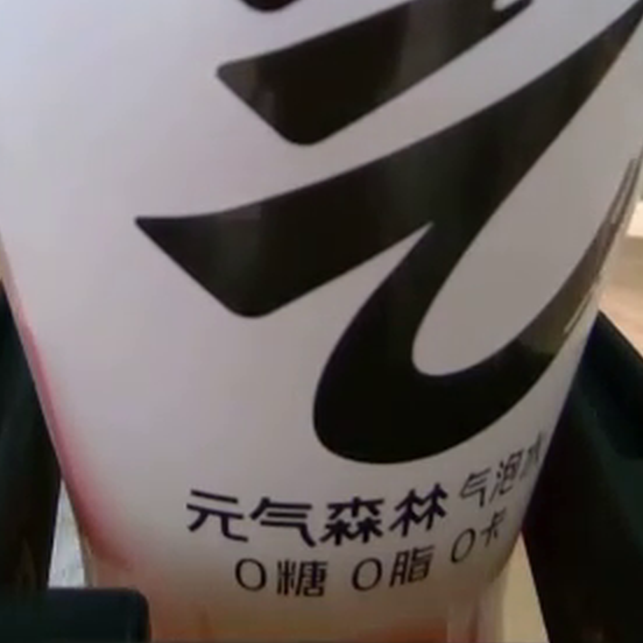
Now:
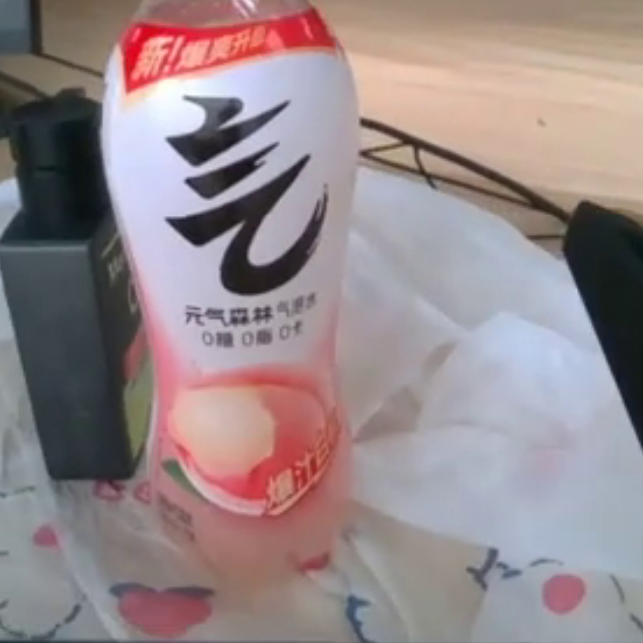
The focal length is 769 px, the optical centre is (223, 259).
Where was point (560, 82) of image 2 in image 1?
hidden
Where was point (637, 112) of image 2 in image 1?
hidden
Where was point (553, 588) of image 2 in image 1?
out of view
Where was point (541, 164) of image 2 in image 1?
hidden
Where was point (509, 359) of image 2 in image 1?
hidden
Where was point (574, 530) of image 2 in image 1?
out of view
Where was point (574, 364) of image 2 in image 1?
hidden
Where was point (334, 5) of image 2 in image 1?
hidden
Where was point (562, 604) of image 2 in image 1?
out of view
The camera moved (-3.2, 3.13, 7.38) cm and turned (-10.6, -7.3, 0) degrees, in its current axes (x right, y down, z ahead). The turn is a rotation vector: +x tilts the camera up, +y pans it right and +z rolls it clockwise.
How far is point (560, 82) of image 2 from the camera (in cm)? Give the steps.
Same point in image 1: hidden, so can't triangulate
Depth ~ 46.6 cm
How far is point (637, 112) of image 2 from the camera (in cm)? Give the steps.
Same point in image 1: hidden, so can't triangulate
Depth ~ 45.1 cm
